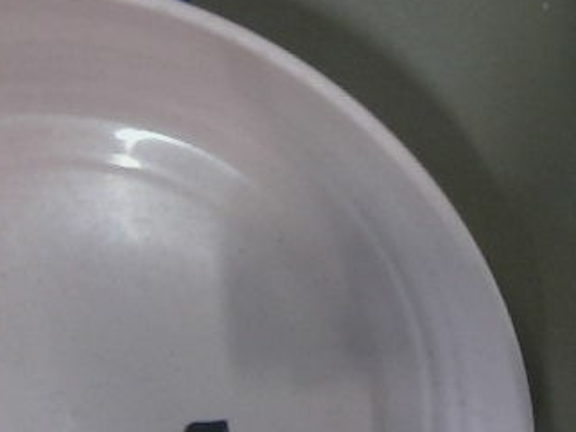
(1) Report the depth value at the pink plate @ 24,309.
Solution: Maybe 0.190 m.
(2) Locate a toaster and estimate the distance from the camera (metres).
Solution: This photo doesn't show any toaster.
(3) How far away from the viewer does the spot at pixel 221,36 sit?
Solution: I'd say 0.159 m.
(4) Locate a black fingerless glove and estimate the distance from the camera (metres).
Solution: No black fingerless glove in view, so I can't say.
